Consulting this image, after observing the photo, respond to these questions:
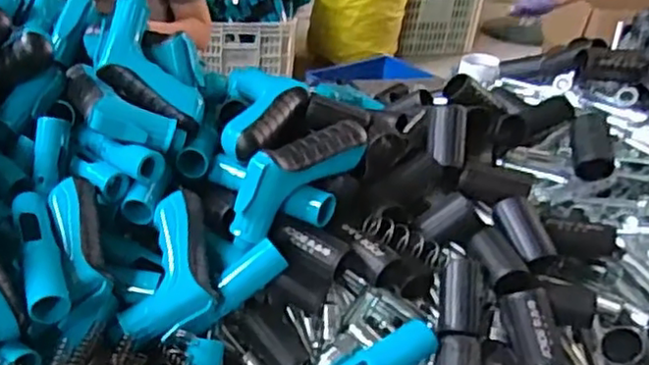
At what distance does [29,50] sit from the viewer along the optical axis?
1.741ft

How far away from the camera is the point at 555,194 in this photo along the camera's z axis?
70.9 cm

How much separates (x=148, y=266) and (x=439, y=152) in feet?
0.954

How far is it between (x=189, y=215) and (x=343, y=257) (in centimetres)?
13.3

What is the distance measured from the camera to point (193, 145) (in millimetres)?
581

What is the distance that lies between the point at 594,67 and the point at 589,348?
0.311 m

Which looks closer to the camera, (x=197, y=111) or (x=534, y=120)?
(x=197, y=111)

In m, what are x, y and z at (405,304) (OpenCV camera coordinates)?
(0.067, 0.110, 0.608)

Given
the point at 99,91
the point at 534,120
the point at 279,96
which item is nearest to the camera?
the point at 99,91

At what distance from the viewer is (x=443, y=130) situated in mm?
661

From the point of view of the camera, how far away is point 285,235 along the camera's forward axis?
56.4cm

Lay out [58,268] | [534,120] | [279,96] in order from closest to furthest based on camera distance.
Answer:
[58,268] < [279,96] < [534,120]

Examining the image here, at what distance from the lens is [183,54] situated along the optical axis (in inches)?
24.29

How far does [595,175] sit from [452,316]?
0.722 ft

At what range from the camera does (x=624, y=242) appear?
0.699 metres

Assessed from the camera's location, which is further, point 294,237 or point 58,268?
point 294,237

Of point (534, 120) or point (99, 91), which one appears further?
point (534, 120)

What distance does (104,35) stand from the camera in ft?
1.931

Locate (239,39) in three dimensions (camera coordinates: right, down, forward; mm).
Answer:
(-330, -528, 2462)

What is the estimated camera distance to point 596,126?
0.717 meters

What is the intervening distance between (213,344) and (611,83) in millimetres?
531

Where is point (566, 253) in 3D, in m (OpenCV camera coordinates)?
(0.223, 0.072, 0.701)

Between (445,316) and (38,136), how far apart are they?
0.375 meters
